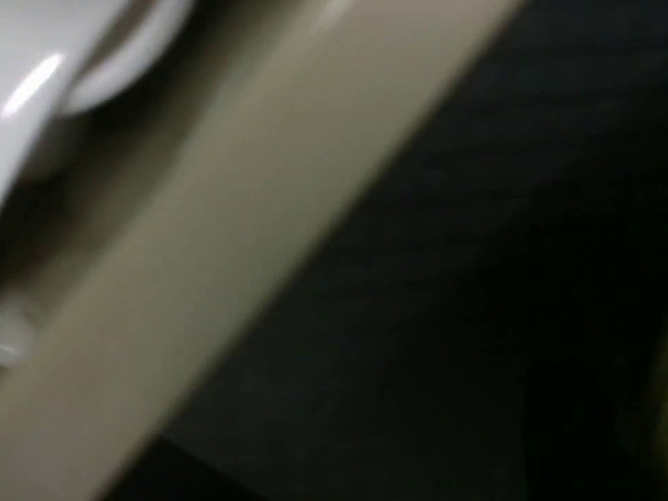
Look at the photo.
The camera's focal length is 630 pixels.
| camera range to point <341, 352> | 151 mm |
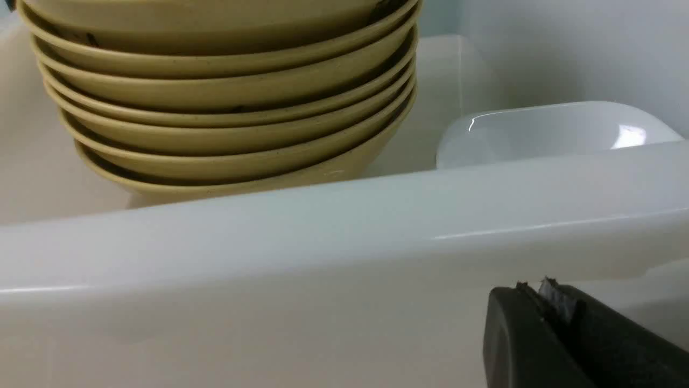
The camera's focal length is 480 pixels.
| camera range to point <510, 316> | 102 mm |
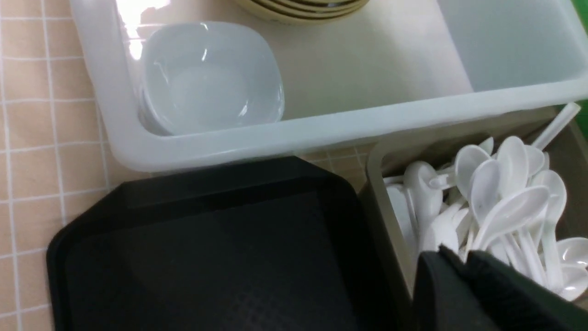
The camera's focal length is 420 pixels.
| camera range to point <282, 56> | 526 mm |
